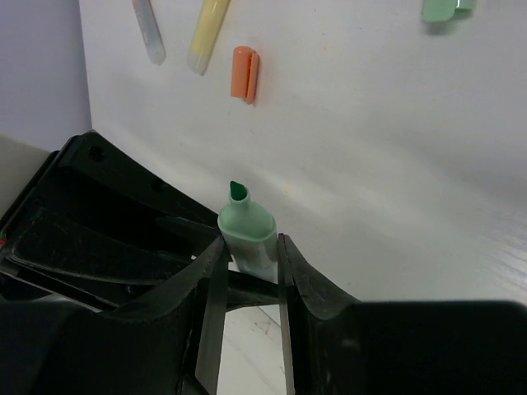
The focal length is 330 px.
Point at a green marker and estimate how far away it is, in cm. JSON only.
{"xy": [248, 226], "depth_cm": 12.9}
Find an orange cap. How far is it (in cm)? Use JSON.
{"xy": [245, 59], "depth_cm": 25.8}
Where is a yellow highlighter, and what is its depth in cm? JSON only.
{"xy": [207, 14], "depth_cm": 28.8}
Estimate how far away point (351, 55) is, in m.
0.21
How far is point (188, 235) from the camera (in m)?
0.17
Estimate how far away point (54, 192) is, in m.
0.15
